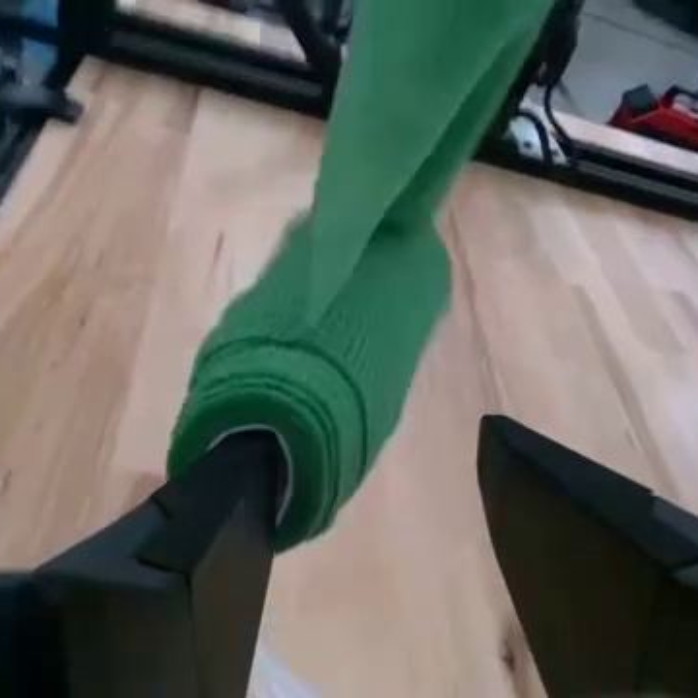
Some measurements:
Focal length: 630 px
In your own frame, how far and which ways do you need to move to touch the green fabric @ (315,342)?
Left by 1.2cm, up by 1.8cm, forward by 0.5cm.

